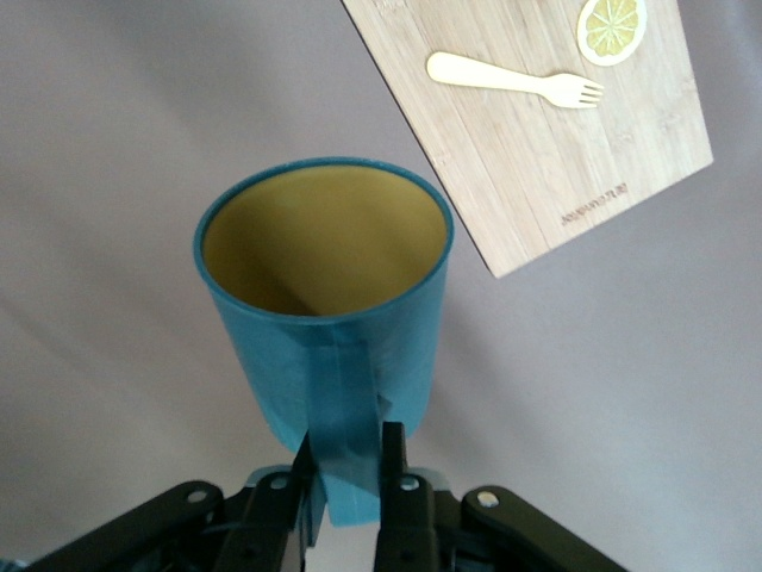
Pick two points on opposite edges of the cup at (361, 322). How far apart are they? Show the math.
Real size ≈ 11.2 cm
Edges: (290, 164), (411, 434)
Size in the image = √((411 - 290)² + (434 - 164)²) = 296 px
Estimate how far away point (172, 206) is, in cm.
44.3
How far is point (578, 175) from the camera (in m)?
0.45
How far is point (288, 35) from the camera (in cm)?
38.4
